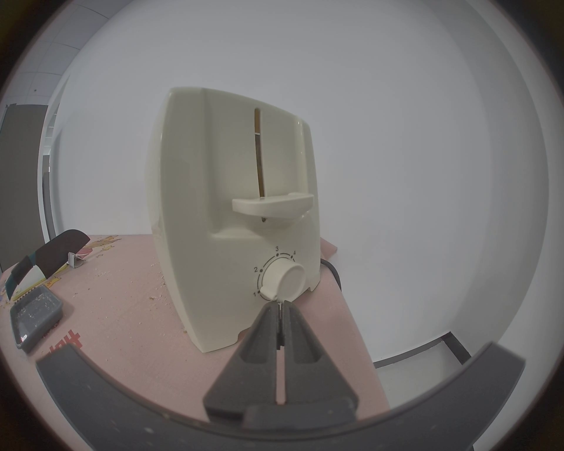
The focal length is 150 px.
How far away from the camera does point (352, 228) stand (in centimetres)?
35.1

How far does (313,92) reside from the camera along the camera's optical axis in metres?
0.28

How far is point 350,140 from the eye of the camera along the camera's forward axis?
30.2 cm

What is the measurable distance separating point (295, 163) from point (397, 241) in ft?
1.28

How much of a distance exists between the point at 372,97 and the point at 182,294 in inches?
19.28

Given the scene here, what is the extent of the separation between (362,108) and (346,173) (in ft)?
0.56

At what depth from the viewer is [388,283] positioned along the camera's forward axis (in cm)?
36.6

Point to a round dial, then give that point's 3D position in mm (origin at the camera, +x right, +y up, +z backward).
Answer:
[282,281], at (1, -34, -89)

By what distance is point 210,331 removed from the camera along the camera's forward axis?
0.08 metres

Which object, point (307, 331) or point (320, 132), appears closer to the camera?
point (307, 331)

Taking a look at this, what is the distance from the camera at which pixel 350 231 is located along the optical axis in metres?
0.35

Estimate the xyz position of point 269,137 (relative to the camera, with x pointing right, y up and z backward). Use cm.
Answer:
(-0.8, 5.9, -9.4)

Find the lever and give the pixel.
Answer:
(272, 205)

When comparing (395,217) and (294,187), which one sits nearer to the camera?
(294,187)

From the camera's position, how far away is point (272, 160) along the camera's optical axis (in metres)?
0.10

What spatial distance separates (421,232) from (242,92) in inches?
23.37

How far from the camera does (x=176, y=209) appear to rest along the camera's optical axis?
62mm

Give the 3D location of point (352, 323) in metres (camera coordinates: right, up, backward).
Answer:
(0.056, -0.078, -0.100)

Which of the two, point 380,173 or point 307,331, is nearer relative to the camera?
point 307,331
